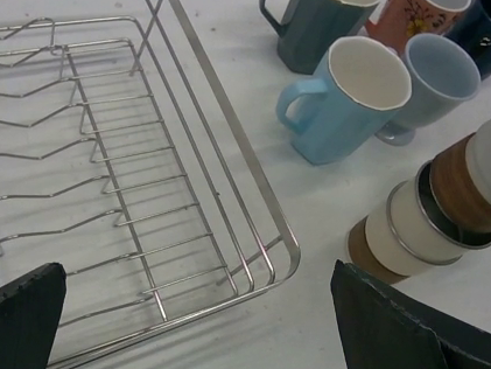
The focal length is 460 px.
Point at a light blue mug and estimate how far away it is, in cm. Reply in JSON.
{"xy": [358, 85], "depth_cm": 42.4}
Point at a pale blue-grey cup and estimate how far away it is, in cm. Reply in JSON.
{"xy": [443, 72], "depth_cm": 48.4}
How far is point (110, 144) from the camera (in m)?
0.426
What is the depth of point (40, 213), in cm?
38.1
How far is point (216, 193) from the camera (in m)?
0.402
